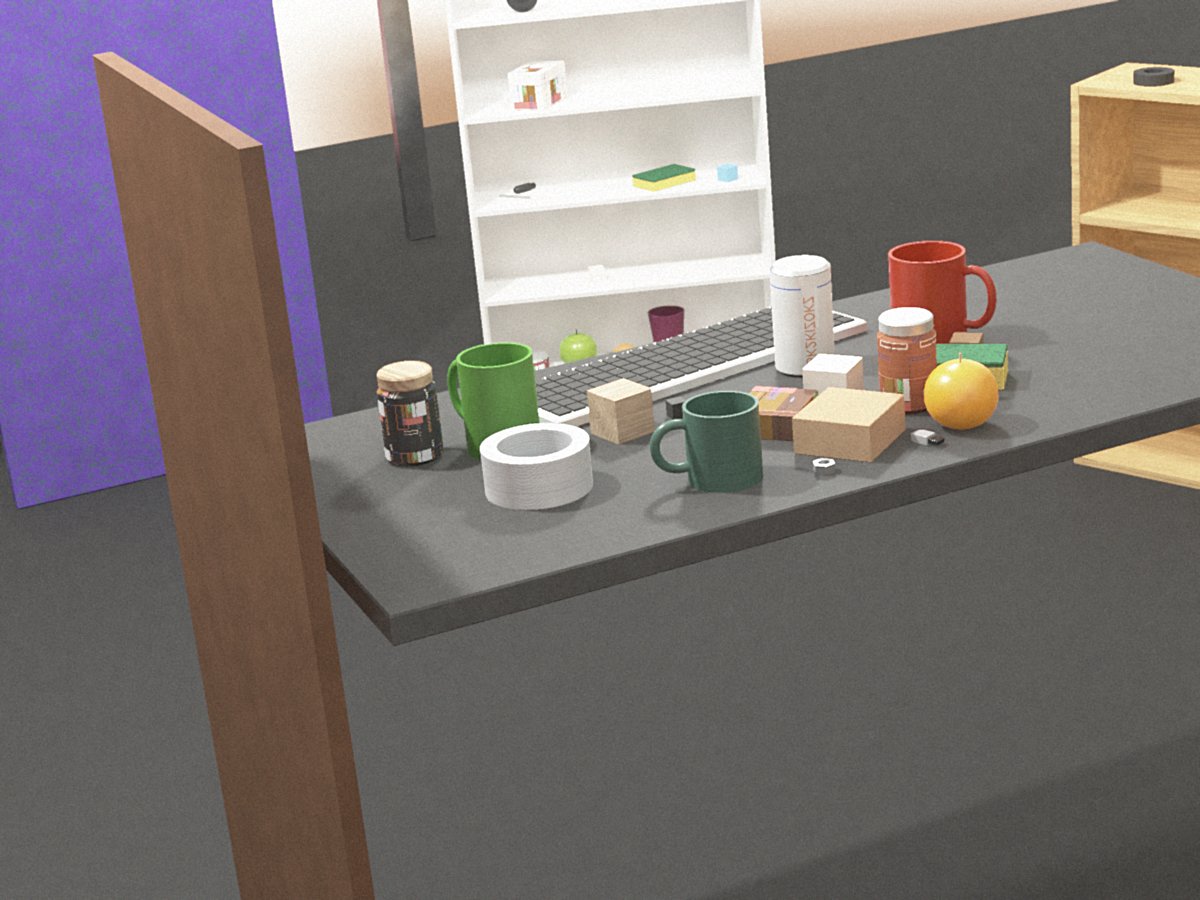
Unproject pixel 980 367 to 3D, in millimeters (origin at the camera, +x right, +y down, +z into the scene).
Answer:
(381, -83, 2121)

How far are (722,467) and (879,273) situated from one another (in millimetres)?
2936

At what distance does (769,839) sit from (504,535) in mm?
857

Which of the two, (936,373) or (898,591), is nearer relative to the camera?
(936,373)

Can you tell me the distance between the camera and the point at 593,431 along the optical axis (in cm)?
222.0

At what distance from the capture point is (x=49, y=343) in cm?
390.7

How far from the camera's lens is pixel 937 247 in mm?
2396

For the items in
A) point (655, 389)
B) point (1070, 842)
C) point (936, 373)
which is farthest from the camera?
point (1070, 842)

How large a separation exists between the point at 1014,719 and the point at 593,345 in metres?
1.701

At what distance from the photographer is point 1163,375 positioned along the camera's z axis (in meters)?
2.235

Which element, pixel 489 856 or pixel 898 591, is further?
pixel 898 591

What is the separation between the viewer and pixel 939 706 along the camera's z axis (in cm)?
296.2

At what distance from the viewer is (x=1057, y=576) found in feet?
10.878

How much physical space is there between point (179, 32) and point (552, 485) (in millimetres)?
2090

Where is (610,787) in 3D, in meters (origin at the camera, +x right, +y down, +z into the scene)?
(0.014, 0.452, 2.835)

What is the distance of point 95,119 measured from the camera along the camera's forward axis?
382.1 centimetres

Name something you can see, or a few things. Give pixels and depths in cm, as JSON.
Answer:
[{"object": "block", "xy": [675, 407], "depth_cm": 223.7}]

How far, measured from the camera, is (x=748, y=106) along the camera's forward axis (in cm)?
433.5
